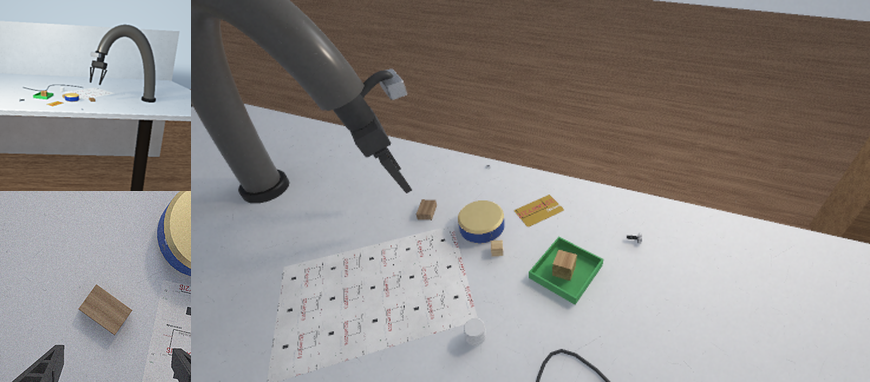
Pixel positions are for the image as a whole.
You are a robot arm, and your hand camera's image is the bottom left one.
(1) Let me know the depth of point x=30, y=278. (in cm) Round it. Leave out the unit.
Solution: 26
(2) What depth does the camera see point x=167, y=209 at, in cm? Round it. Leave out the unit.
Solution: 23
(3) How far away from the viewer does the block near x=105, y=309 sit, in cm? Round it. Leave out the unit.
Solution: 24
(4) Estimate depth: point x=66, y=203. (in cm) Round it. Leave out the unit.
Solution: 27
(5) Looking at this photo, what's the depth of point x=70, y=192, in cm? Round it. Leave out the unit.
Solution: 27
(6) Can you measure the block near x=105, y=309 to point x=30, y=278, in cm? Round it. Leave out the unit.
Solution: 8
(7) Can you tell how far point x=175, y=339 is from the camera, in cm? Round it. Leave out the unit.
Solution: 25
(8) How far into the scene is point x=141, y=265, counting from the camera, in cm? Round it. Leave out the unit.
Solution: 26
